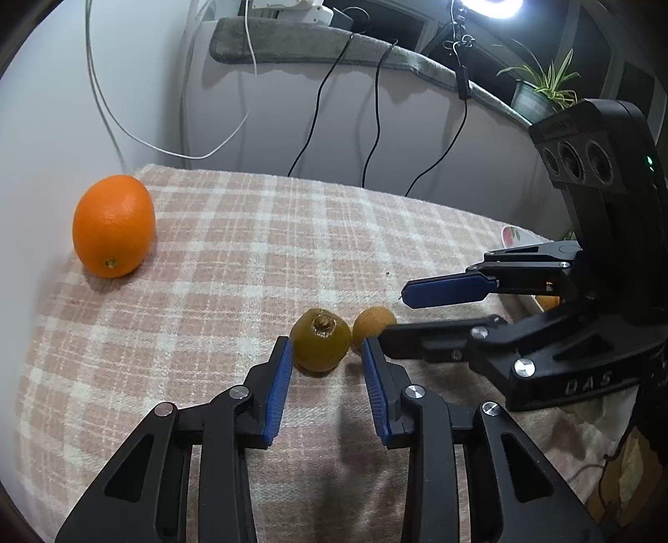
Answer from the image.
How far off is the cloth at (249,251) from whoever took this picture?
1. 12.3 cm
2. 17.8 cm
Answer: 2.
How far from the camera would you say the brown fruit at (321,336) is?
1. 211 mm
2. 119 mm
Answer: 2.
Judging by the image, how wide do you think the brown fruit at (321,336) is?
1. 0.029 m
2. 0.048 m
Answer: 1.
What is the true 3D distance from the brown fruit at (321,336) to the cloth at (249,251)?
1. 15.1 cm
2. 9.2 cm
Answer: 2.
